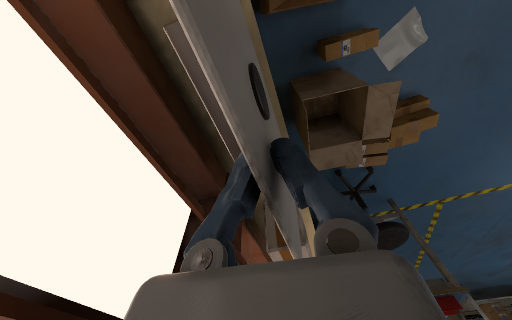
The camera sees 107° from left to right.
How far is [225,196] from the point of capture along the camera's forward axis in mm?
95

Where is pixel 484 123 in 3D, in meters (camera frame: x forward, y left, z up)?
(1.385, -1.669, 0.267)

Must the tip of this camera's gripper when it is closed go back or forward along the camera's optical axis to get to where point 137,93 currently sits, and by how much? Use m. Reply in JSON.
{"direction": "forward", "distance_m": 0.049}

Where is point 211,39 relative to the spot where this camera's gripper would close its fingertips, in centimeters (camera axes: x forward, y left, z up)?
(-6.4, 2.3, 3.4)

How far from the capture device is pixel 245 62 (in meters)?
0.104

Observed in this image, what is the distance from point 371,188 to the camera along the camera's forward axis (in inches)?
67.56

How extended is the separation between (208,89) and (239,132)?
0.119 m

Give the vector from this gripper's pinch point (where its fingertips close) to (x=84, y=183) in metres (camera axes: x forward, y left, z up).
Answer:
(0.015, 0.133, -0.020)

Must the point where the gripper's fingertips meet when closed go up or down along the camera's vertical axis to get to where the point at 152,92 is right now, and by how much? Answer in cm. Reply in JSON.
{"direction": "up", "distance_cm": 5.8}

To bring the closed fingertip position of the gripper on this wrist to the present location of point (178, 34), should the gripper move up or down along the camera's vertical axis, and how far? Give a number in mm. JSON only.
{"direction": "up", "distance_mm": 92}

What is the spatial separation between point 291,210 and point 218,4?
131 millimetres

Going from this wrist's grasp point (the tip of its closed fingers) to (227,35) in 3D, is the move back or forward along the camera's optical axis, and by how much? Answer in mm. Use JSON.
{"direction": "back", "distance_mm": 43}

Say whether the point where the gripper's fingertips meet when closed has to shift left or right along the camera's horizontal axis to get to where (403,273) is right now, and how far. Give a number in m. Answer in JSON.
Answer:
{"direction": "right", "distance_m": 0.020}

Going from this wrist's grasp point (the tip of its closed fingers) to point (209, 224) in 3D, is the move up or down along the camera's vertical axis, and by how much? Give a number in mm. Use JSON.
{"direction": "down", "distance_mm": 32}

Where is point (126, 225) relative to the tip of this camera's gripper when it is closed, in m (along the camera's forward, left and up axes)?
(0.037, 0.118, -0.058)

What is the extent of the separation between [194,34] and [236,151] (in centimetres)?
16.0

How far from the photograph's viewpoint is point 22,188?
106 millimetres

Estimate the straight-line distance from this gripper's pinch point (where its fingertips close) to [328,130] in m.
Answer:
1.141

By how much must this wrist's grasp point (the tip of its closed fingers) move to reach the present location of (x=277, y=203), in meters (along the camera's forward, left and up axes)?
(-0.023, -0.002, -0.026)

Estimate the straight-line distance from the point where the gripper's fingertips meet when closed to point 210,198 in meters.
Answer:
0.159
